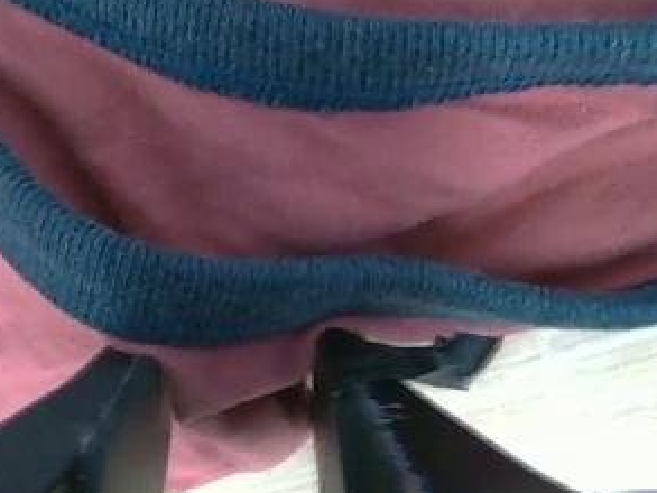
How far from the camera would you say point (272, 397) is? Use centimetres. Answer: It's roughly 14.6 cm from the lens.
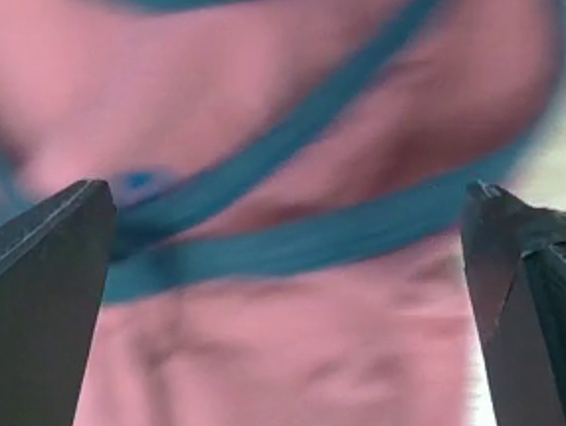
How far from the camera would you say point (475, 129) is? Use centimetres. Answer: It's roughly 24.7 cm from the lens.
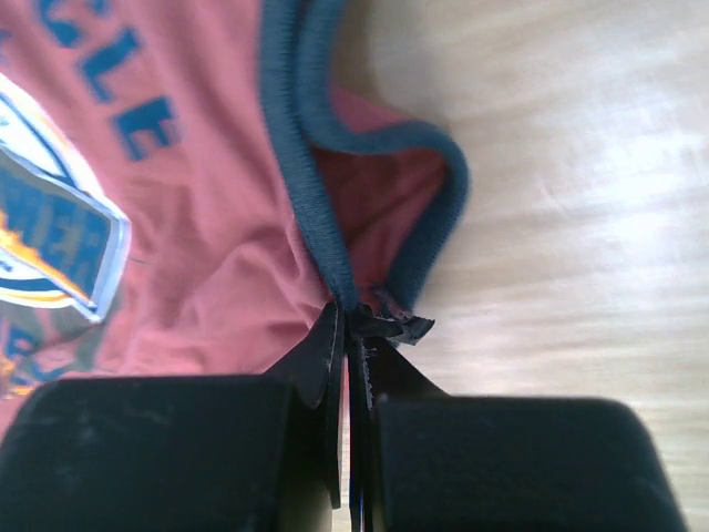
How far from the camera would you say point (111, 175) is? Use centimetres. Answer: It's roughly 16.5 cm from the lens.
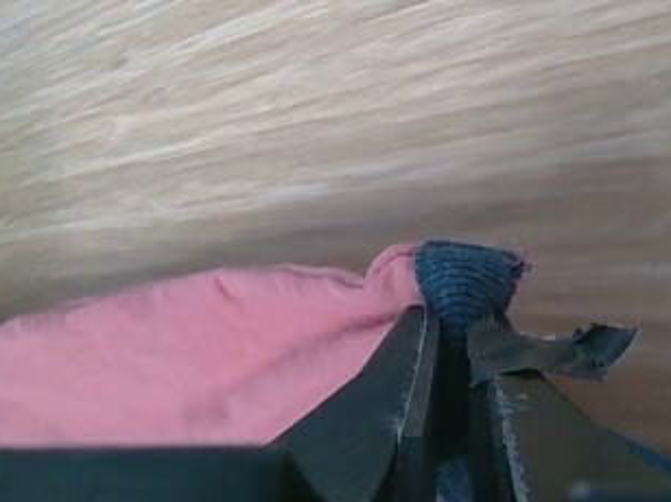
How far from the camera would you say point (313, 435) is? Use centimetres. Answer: It's roughly 9.0 cm from the lens.
